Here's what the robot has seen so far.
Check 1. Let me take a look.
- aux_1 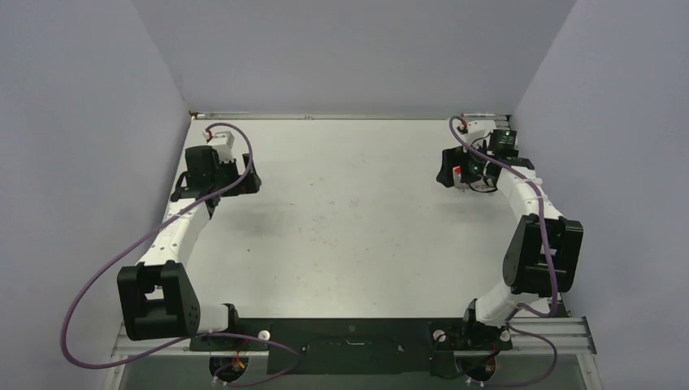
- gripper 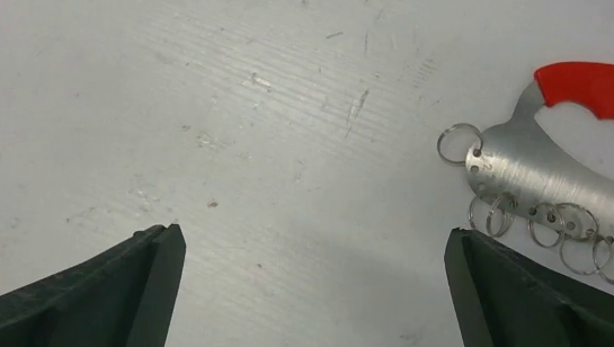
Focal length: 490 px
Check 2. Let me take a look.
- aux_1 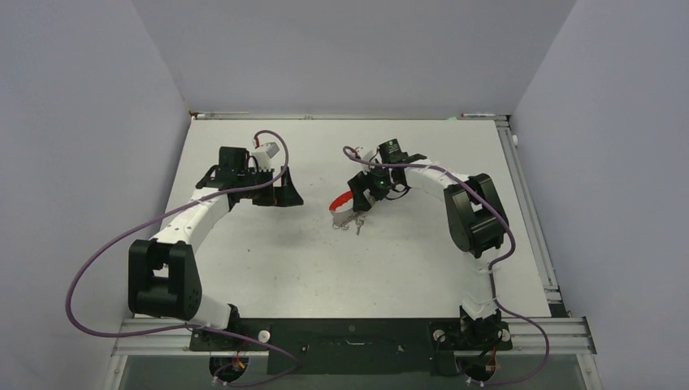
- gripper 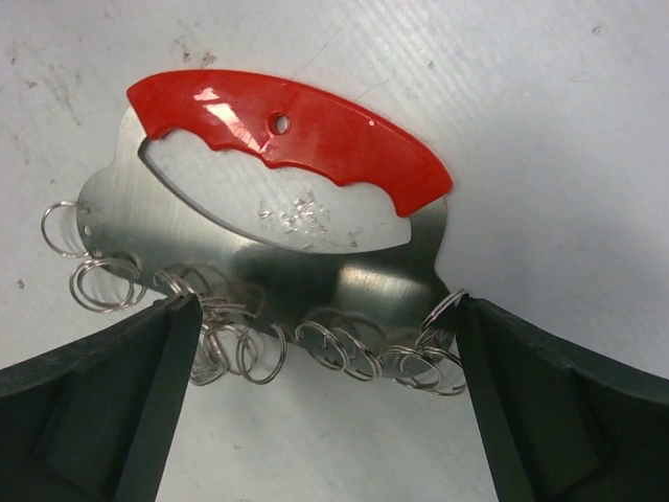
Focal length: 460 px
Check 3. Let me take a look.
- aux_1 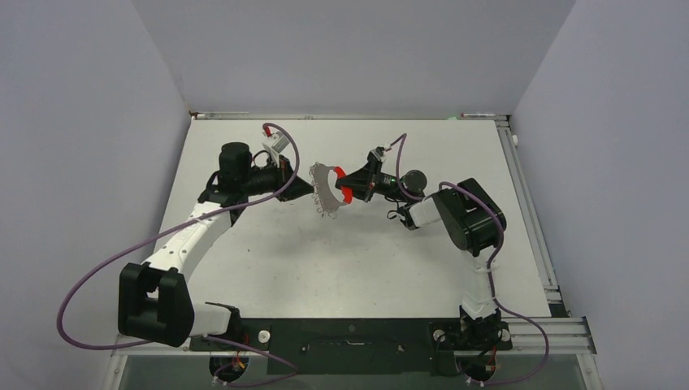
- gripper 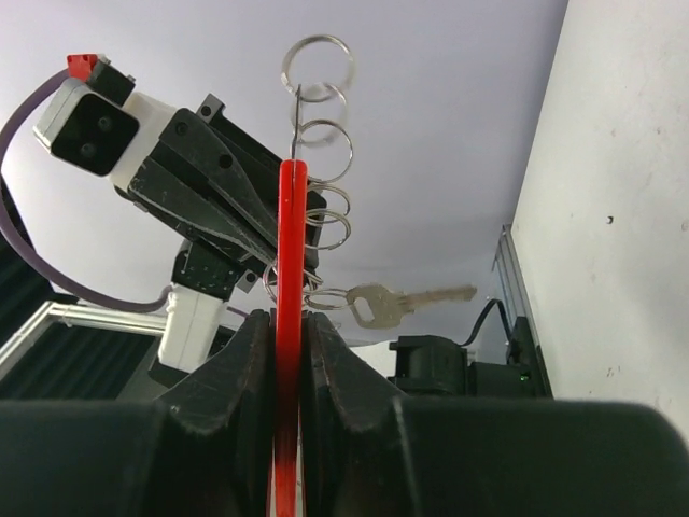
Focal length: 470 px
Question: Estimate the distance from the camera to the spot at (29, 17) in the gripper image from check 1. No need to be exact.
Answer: The spot at (29, 17) in the gripper image from check 1 sits about 29 centimeters away.

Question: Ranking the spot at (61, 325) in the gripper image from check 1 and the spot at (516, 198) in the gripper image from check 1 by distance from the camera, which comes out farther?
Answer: The more distant is the spot at (516, 198) in the gripper image from check 1.

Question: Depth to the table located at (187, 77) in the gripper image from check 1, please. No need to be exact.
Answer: Estimated at 28 centimeters.

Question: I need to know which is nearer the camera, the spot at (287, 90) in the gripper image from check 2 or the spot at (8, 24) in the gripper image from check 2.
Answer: Closer: the spot at (287, 90) in the gripper image from check 2

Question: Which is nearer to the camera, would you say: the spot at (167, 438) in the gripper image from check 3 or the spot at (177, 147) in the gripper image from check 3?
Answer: That would be the spot at (167, 438) in the gripper image from check 3.

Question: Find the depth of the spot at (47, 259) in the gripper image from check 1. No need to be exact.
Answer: The depth is 30 centimeters.

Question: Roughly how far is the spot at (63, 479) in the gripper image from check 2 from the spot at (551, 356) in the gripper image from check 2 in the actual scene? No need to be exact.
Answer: It's about 9 centimeters.

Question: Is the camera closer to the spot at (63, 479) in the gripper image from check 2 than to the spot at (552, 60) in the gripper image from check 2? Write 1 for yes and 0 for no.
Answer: 1

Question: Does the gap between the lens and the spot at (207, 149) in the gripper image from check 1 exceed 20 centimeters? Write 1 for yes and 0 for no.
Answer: 1

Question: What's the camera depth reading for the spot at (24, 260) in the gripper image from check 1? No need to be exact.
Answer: Somewhere near 30 centimeters.

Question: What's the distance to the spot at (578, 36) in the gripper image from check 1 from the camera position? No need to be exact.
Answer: 24 centimeters from the camera.

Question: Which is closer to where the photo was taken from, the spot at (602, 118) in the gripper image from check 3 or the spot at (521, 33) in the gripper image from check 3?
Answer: The spot at (602, 118) in the gripper image from check 3 is closer to the camera.

